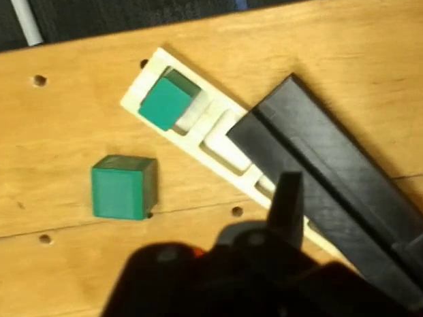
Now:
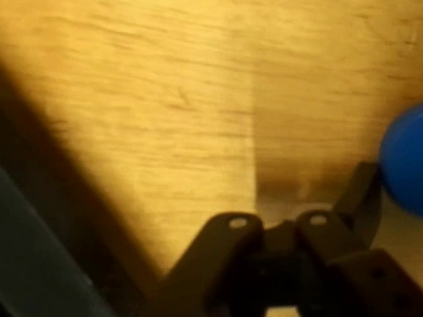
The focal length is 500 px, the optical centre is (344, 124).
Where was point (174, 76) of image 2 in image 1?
[371, 70]
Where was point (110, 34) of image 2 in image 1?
[344, 59]
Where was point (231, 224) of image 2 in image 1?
on the gripper
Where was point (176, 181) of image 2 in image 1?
[378, 115]
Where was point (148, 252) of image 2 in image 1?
[370, 150]
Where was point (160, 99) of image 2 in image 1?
[367, 81]
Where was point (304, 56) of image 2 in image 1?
out of view
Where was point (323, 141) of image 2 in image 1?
out of view
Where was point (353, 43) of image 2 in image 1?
out of view
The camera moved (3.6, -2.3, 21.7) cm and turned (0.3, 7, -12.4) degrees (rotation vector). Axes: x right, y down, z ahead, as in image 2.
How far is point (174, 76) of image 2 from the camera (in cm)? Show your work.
In image 1: (371, 70)
Lens distortion: small
Corrected for the turn = (371, 70) rotated by (-0.3, -7, 12.4) degrees = (321, 73)
Disparity in x = 321 − 174 = 147 px
Pixels from centre = 321 − 344 = -23 px
Depth = (focal length × move right − pixels from centre × move ahead) / disparity = (500 × 3.6 − (-23) × 21.7) / 147 = (1800 − (-499.1)) / 147 = 2299.1 / 147 = 15.6 cm
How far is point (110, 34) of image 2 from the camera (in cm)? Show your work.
In image 1: (344, 59)
Lens distortion: small
Corrected for the turn = (344, 59) rotated by (-0.3, -7, 12.4) degrees = (297, 56)
Disparity in x = 297 − 110 = 187 px
Pixels from centre = 297 − 344 = -47 px
Depth = (focal length × move right − pixels from centre × move ahead) / disparity = (500 × 3.6 − (-47) × 21.7) / 187 = (1800 − (-1019.9)) / 187 = 2819.9 / 187 = 15.1 cm
